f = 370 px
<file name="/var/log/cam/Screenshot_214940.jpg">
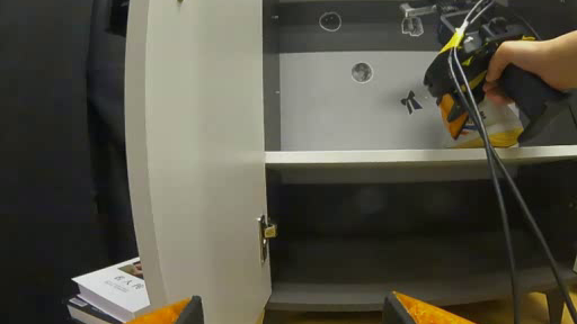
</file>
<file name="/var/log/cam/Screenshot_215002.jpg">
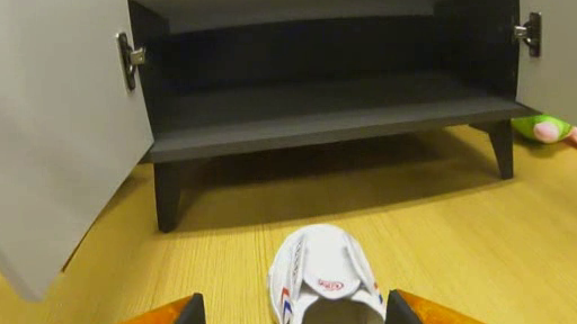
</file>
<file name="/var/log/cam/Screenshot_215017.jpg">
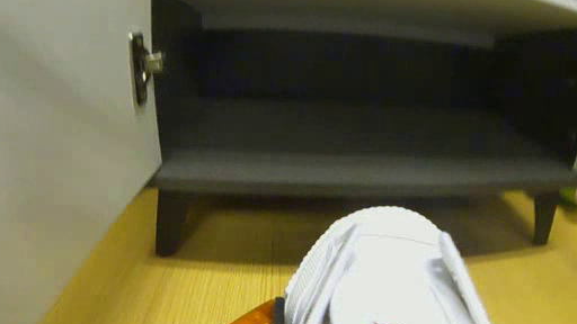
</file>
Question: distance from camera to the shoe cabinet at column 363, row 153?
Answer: Somewhere near 35.1cm.

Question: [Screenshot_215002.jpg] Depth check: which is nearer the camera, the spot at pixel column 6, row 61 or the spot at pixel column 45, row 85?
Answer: The closer one is the spot at pixel column 6, row 61.

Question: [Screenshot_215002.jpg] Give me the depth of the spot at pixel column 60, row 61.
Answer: The spot at pixel column 60, row 61 sits about 19.1cm away.

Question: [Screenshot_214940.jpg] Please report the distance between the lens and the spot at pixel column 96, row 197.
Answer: Looks like 83.1cm.

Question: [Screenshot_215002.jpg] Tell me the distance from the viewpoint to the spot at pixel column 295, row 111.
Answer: The camera is 42.3cm from the spot at pixel column 295, row 111.

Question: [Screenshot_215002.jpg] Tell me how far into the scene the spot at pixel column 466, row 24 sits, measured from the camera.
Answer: Estimated at 46.0cm.

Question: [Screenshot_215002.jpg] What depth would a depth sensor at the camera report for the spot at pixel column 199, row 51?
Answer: About 54.2cm from the camera.

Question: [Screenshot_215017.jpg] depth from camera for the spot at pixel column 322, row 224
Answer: Approximately 42.9cm.

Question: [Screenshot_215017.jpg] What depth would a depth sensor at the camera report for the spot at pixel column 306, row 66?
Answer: I'd say 49.4cm.

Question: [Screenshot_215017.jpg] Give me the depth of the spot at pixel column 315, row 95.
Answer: The camera is 51.8cm from the spot at pixel column 315, row 95.

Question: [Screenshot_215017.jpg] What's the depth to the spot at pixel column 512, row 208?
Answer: Roughly 44.6cm from the viewpoint.

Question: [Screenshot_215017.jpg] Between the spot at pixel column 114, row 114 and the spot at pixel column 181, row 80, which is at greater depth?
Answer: Probably the spot at pixel column 181, row 80.

